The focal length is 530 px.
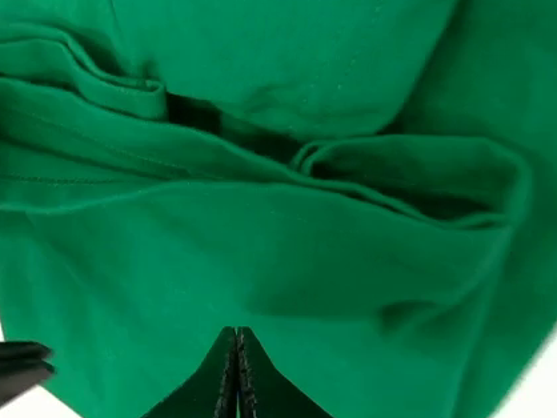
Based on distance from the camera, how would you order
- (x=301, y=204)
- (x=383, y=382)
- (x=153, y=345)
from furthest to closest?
(x=153, y=345) → (x=383, y=382) → (x=301, y=204)

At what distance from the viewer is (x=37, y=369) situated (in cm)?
14.9

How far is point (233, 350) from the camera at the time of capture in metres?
0.120

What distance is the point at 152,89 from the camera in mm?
154

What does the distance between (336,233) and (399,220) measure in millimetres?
19

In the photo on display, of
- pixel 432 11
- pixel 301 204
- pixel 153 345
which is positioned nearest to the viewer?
pixel 432 11

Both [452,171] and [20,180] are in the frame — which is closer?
[452,171]

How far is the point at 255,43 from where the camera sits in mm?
139

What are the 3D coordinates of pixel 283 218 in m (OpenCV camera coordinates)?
(0.001, 0.003, 0.147)

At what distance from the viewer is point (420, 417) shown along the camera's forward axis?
0.549 feet

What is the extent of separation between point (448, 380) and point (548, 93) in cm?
8.5

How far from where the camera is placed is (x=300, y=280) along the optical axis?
15.6 cm

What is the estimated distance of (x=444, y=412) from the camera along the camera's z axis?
16.3 cm

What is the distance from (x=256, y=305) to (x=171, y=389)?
0.069 meters

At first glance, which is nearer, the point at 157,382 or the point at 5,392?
the point at 5,392

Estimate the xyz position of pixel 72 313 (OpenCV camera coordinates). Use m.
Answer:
(-0.090, 0.045, 0.219)

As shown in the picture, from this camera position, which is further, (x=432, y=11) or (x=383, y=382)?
(x=383, y=382)

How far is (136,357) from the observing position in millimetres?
210

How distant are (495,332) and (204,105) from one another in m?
0.106

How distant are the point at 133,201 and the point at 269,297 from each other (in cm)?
5.5

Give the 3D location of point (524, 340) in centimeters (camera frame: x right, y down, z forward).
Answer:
(7.0, 3.8, 15.1)

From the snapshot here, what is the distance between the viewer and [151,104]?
0.153m

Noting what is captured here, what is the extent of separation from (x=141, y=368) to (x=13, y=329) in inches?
2.95
